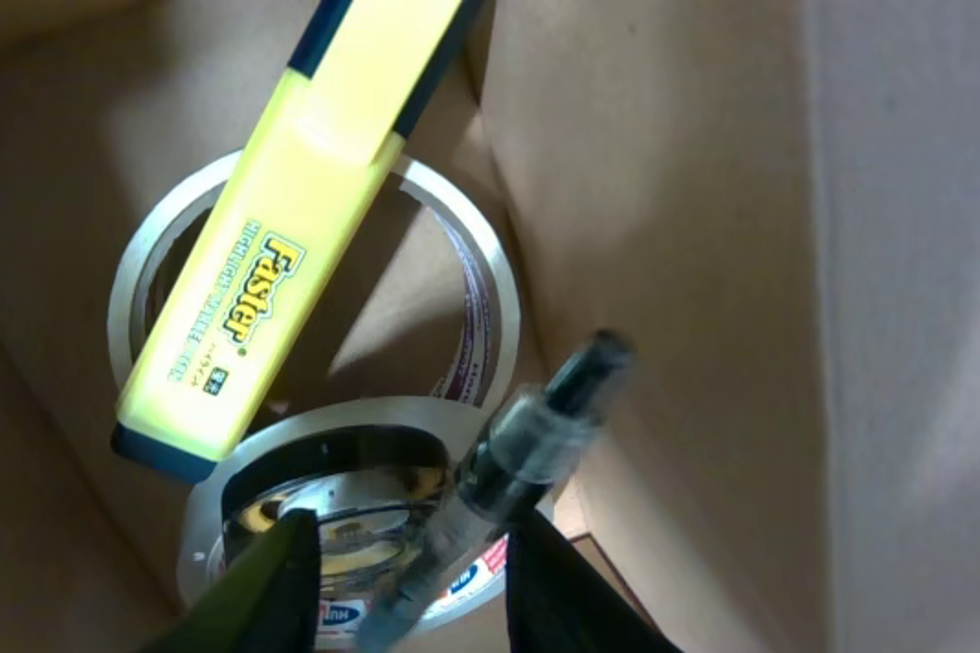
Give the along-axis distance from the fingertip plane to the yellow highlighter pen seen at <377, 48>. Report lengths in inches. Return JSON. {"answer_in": 1.4}
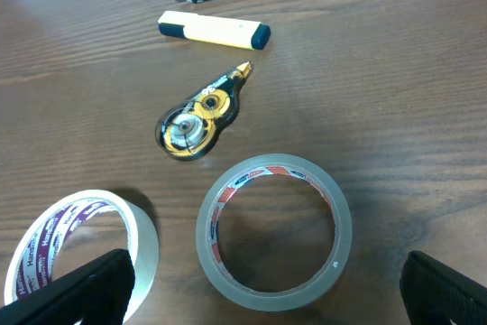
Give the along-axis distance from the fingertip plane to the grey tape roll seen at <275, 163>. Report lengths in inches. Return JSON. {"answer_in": 4.0}
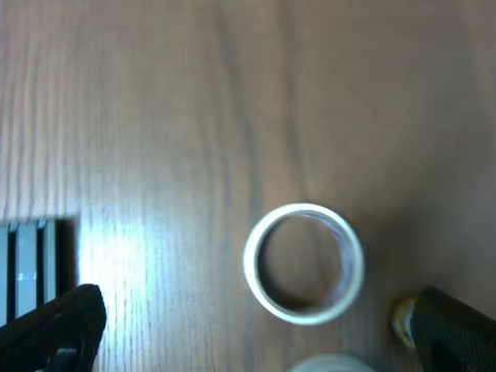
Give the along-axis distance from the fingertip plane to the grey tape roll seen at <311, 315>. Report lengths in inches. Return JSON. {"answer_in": 4.9}
